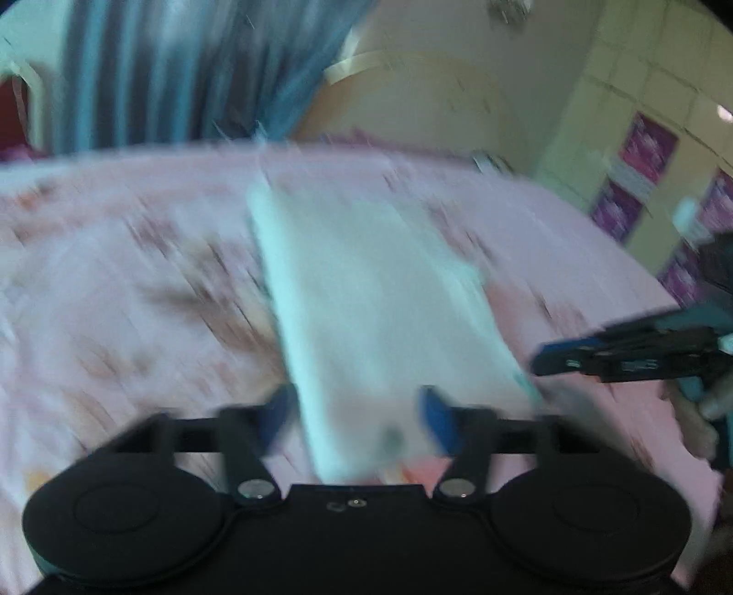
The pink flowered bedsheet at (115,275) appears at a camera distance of 23.0 centimeters.
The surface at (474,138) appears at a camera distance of 198.0 centimeters.
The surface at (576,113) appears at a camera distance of 202.2 centimeters.
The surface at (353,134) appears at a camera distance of 165.9 centimeters.
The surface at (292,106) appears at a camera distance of 137.6 centimeters.
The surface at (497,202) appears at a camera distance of 64.8 centimeters.
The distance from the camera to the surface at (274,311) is 25.2 centimeters.
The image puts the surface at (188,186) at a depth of 36.5 centimeters.
